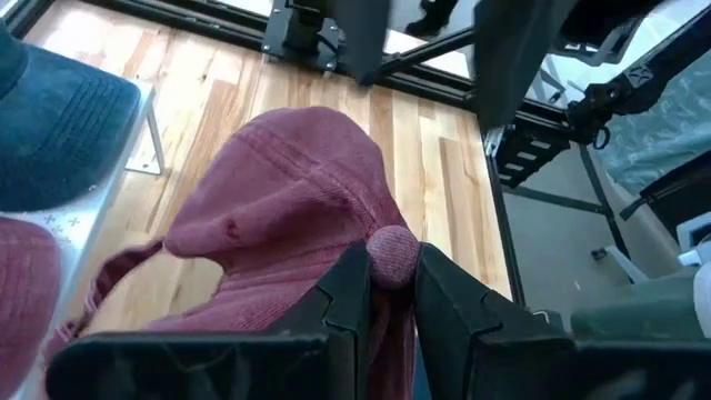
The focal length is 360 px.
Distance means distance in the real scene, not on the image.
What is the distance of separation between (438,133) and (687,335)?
626mm

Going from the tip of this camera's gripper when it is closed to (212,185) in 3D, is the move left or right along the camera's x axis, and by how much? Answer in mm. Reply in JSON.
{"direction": "left", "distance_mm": 67}

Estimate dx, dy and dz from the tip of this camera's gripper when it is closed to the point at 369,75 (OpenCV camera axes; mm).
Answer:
(-6, -60, 4)

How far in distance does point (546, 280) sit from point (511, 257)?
146.5 cm

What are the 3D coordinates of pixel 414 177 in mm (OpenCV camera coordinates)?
(94, -44, 595)

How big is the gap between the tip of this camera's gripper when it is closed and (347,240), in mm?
19

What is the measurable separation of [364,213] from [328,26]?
60.7 centimetres

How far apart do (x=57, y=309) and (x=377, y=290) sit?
23.8 centimetres

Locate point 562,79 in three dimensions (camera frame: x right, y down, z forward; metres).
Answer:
(1.622, -0.985, 2.830)

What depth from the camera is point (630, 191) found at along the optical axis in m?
2.511

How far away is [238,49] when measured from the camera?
1.999 ft

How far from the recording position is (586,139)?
0.810 metres

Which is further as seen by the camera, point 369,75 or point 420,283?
point 369,75

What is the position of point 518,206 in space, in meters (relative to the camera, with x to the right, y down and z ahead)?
(0.906, 0.013, 2.029)

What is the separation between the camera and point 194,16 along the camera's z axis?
59.6 cm

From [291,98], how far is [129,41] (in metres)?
0.254

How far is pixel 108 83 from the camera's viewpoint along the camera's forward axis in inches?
11.81

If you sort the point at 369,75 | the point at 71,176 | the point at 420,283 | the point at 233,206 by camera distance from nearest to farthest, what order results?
the point at 420,283, the point at 369,75, the point at 233,206, the point at 71,176

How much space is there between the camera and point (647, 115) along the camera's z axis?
7.763 ft

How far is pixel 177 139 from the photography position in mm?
486

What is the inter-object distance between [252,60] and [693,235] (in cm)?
186.2

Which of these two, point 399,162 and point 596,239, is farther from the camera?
point 596,239

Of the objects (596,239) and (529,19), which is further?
(596,239)

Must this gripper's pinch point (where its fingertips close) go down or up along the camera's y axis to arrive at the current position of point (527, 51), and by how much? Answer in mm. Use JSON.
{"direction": "up", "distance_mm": 70}

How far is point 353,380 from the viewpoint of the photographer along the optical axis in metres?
0.061

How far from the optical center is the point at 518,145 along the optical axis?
80.6 cm

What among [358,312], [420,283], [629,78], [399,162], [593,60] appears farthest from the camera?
[593,60]
